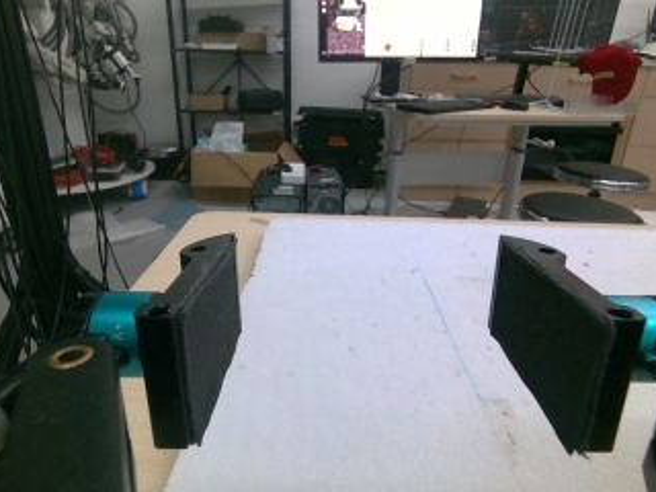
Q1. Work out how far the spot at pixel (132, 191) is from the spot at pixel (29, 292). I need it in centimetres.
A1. roughly 173.6 centimetres

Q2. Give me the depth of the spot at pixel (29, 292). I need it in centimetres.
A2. Estimated at 92.7 centimetres.

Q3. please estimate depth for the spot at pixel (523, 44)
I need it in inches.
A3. It's about 68.9 inches away.

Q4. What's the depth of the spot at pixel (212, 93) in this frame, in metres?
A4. 2.876 metres or so.

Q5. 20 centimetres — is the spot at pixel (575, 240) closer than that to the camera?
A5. No.

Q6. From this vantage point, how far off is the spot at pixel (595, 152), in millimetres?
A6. About 2625 millimetres.

